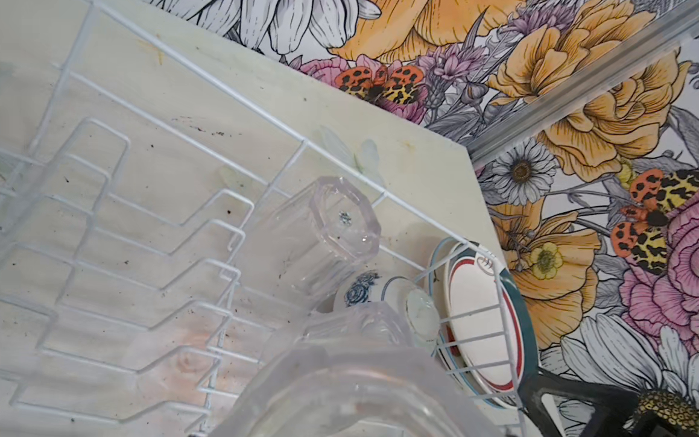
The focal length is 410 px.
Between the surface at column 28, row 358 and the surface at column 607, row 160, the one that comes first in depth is the surface at column 28, row 358.
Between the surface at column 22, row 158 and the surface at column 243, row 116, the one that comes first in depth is the surface at column 22, row 158.
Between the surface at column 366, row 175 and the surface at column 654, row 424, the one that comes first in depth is the surface at column 654, row 424.
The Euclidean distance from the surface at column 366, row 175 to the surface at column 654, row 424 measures 37.5 cm.
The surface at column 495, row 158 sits 83.2 cm from the camera.
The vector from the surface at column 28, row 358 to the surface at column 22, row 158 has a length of 11.5 cm.
